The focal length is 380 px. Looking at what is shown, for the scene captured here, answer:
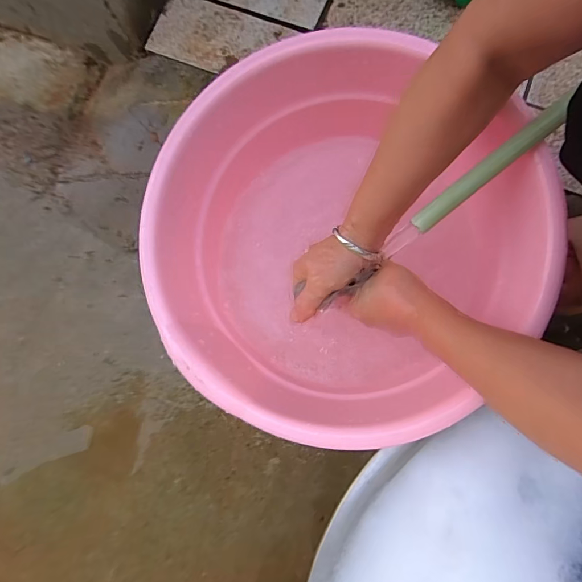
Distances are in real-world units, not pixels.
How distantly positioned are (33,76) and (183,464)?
2.115 ft

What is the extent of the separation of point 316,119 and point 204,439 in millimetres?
438

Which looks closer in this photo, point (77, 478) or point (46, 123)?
point (77, 478)

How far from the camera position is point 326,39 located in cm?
36.4

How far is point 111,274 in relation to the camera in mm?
588

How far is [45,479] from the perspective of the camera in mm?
554

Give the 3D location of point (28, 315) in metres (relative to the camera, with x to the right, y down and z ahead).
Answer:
(-0.363, 0.034, 0.591)

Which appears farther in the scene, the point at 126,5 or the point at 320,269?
the point at 126,5

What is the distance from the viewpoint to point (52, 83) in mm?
657

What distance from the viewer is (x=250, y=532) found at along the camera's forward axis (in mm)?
503

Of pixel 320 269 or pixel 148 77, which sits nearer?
pixel 320 269

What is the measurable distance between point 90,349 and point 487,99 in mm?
566

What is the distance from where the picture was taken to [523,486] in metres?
0.356

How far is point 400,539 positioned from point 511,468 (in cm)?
13.2

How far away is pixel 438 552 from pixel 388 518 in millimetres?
52

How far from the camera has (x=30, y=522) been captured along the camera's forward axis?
55.0 centimetres

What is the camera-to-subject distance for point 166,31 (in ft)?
1.872

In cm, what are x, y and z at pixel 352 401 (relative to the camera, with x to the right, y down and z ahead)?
(6.7, 11.5, 39.6)

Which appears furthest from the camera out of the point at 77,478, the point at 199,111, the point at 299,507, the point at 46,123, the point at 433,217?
the point at 46,123

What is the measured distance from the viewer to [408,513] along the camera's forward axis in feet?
1.114

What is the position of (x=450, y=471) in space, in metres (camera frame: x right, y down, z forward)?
(0.155, 0.174, 0.353)

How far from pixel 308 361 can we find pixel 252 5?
513mm

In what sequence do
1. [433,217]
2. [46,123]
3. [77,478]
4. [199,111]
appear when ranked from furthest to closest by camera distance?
1. [46,123]
2. [77,478]
3. [199,111]
4. [433,217]
